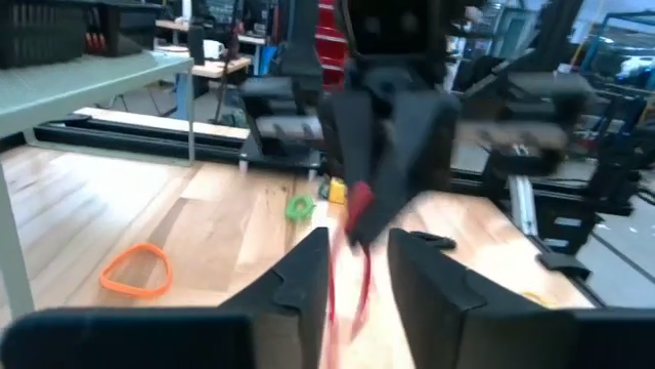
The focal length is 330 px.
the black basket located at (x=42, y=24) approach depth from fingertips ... 188 millimetres
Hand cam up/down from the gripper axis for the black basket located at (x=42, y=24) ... up
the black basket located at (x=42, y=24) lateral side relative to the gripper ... left
